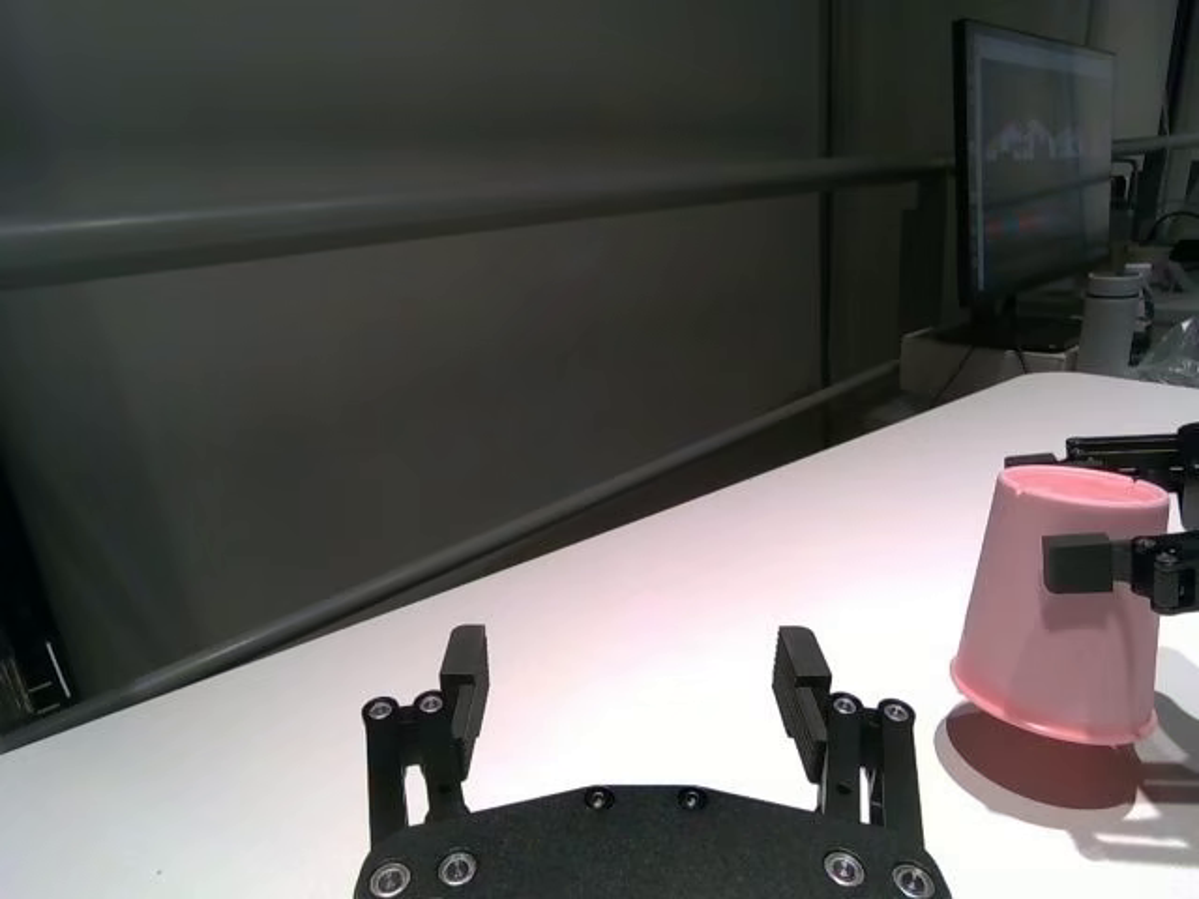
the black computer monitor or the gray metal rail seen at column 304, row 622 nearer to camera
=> The gray metal rail.
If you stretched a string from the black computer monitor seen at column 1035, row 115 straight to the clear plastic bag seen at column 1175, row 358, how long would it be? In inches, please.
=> 16.1 in.
